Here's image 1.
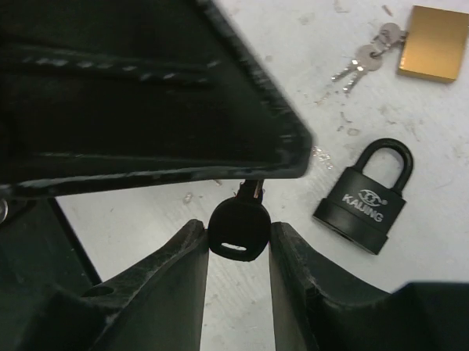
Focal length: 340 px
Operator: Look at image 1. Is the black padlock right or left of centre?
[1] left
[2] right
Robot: 2
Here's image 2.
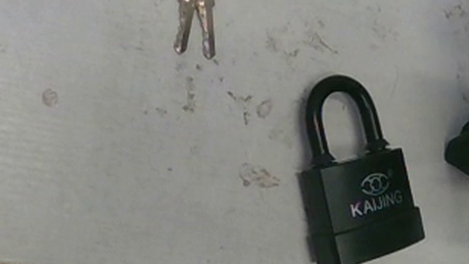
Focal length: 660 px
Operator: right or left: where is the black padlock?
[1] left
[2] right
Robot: 2
